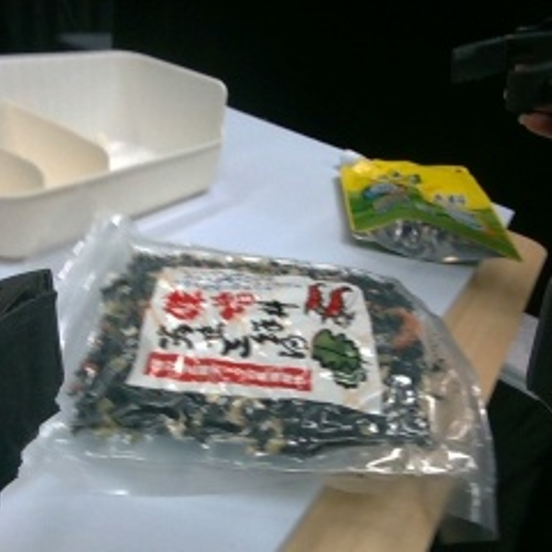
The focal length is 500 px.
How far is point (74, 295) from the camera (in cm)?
30.1
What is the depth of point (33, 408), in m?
0.078
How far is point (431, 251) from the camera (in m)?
0.414
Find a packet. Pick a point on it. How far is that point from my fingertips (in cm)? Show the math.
Where the fingertips would meet: at (293, 305), depth ≈ 11.2 cm
Packet: at (419, 205), depth ≈ 42.2 cm
Ahead = object depth - fingertip depth = 42.2 - 11.2 = 31.0 cm
Right of the fingertips ≈ 13.7 cm
Down from the fingertips ≈ -6.6 cm
Distance = sqrt(ahead^2 + right^2 + down^2) = sqrt(31.0^2 + 13.7^2 + (-6.6)^2) = 34.5 cm
